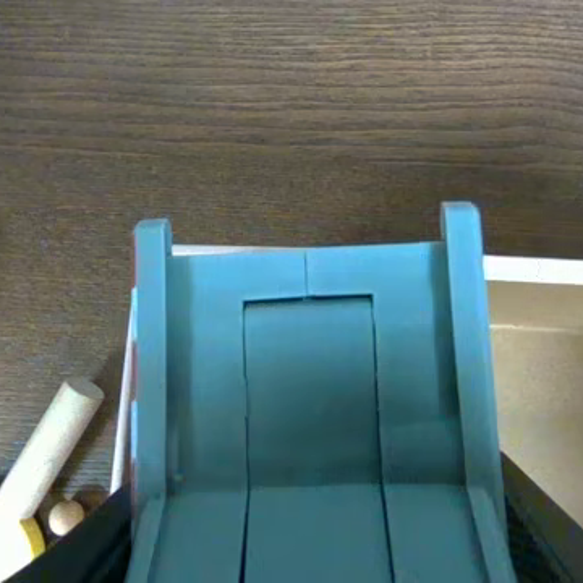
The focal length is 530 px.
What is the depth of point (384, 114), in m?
0.210
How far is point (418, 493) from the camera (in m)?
0.070
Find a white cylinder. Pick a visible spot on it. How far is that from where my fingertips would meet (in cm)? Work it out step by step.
Where the fingertips would meet: at (310, 482), depth: about 9.5 cm
White cylinder: at (80, 395), depth: about 18.8 cm
Ahead = object depth - fingertip depth = 18.8 - 9.5 = 9.3 cm
Right of the fingertips: about -8.3 cm
Down from the fingertips: about 0.3 cm
Distance = sqrt(ahead^2 + right^2 + down^2) = sqrt(9.3^2 + (-8.3)^2 + 0.3^2) = 12.5 cm
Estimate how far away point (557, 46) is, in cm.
20.7
